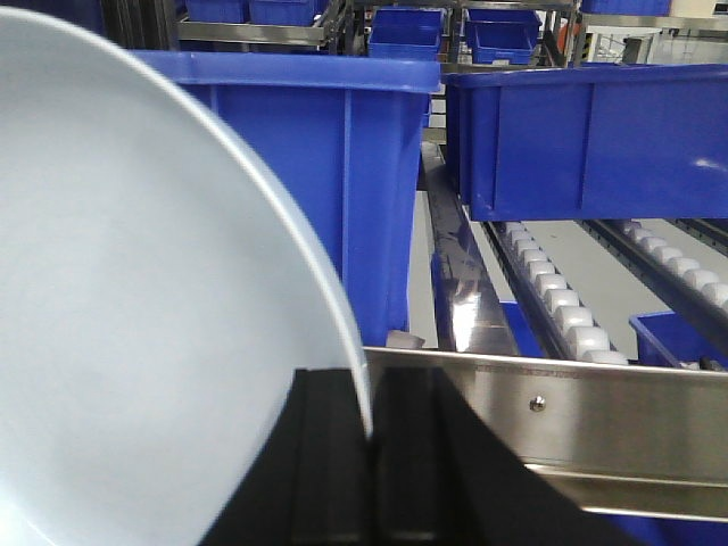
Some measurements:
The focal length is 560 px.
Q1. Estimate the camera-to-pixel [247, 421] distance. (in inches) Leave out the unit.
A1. 5.5

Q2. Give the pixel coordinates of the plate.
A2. [138, 296]

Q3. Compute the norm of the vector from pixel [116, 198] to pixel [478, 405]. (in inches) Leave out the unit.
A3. 9.5

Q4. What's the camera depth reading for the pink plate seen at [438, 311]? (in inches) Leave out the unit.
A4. Not in frame

